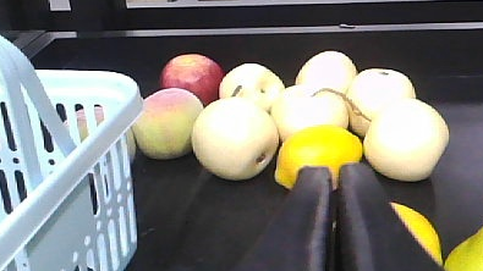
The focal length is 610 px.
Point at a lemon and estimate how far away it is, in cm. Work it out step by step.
Location: (318, 149)
Edges: (278, 160), (362, 149)
Apparent size = sqrt((362 - 278)^2 + (160 - 149)^2) = 85 px
True size ≈ 8.3 cm
Distance = focal length * true size / apparent size = 610 * 8.3 / 85 = 59.6 cm
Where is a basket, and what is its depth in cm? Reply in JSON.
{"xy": [15, 189], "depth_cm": 53.8}
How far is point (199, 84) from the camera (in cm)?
72.2
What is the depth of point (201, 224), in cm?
56.1
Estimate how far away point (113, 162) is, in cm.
45.3
